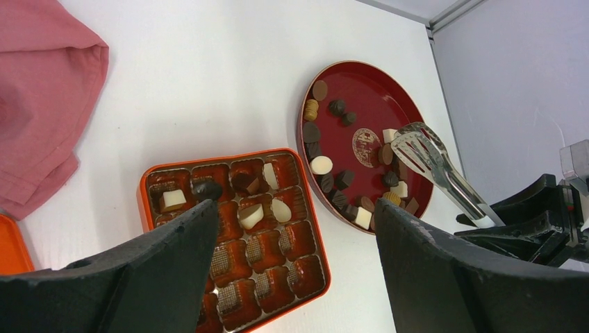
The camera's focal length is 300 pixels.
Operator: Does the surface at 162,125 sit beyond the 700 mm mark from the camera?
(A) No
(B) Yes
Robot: A
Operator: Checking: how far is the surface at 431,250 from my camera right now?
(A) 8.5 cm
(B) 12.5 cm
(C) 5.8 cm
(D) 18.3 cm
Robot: A
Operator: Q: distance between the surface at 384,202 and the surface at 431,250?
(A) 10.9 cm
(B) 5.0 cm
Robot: B
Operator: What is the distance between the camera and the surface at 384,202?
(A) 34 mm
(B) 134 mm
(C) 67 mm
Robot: B
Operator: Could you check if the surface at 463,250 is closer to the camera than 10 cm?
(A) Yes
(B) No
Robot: A
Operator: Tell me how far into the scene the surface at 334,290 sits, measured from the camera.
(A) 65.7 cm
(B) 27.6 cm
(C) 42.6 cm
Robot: C
